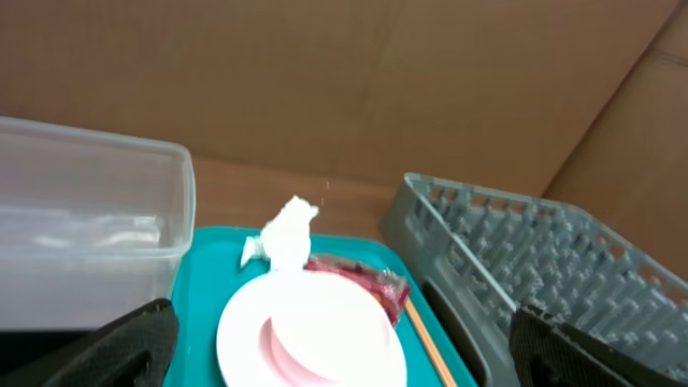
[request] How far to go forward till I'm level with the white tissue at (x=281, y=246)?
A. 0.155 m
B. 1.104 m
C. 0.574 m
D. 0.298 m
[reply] D
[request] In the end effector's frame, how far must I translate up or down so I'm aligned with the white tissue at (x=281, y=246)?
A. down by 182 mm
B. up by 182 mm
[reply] A
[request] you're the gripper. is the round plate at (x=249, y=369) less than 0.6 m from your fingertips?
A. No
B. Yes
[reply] B
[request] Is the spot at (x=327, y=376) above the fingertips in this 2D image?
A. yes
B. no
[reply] B
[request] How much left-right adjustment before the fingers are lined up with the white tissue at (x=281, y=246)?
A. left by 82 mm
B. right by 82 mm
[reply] A
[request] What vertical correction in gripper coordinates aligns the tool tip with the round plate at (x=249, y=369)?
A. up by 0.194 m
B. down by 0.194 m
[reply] B
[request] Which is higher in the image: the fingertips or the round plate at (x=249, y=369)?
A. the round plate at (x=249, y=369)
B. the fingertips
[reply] B
